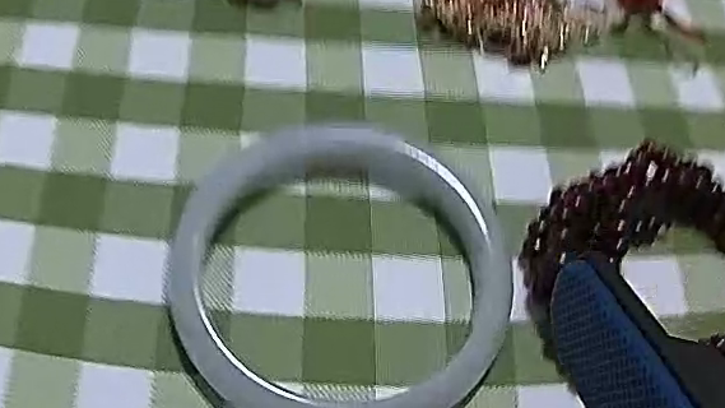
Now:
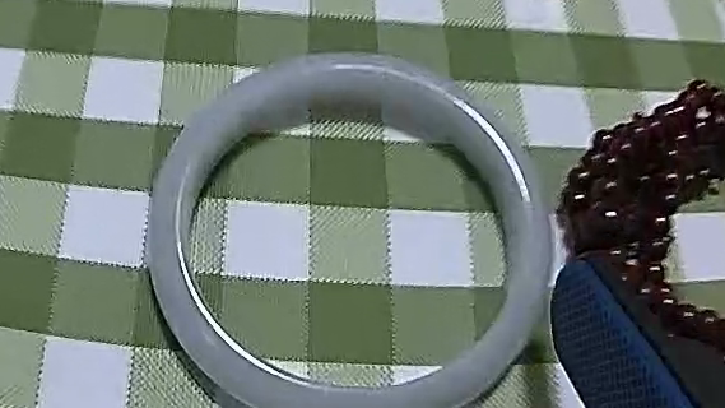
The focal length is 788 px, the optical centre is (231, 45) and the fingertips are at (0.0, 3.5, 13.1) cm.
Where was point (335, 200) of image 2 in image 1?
[327, 248]
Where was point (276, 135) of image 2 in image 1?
[276, 193]
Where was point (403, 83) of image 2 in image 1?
[387, 147]
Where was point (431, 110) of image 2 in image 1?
[411, 171]
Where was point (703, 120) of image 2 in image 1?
[652, 176]
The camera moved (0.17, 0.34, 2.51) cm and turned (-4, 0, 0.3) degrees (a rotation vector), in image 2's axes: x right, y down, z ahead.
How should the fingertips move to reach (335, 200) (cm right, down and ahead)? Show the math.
Same point in image 1: (327, 248)
Lens distortion: too large to triangulate
Depth by eye ≈ 13.9 cm
Right of the camera = (x − centre x) × depth ÷ focal length = (335 − 231) × 13.9 ÷ 788 = 1.8 cm
Down from the camera = (y − centre y) × depth ÷ focal length = (200 − 45) × 13.9 ÷ 788 = 2.7 cm
Offset = (right, down, depth) − fingertips = (1.8, 2.7, 13.9) − (0.0, 3.5, 13.1) = (1.8, -0.8, 0.8) cm
Between the fingers? maybe
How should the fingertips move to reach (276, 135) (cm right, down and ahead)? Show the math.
Same point in image 1: (276, 193)
Lens distortion: small
With the camera's turn undone = (276, 193) rotated by (4, 0, -0.3) degrees = (276, 136)
Disparity in y = 136 − 135 = 1 px, too small to triangulate
Depth by eye ≈ 14.8 cm
Right of the camera = (x − centre x) × depth ÷ focal length = (276 − 231) × 14.8 ÷ 788 = 0.8 cm
Down from the camera = (y − centre y) × depth ÷ focal length = (135 − 45) × 14.8 ÷ 788 = 1.7 cm
Offset = (right, down, depth) − fingertips = (0.8, 1.7, 14.8) − (0.0, 3.5, 13.1) = (0.8, -1.8, 1.7) cm
Between the fingers? no
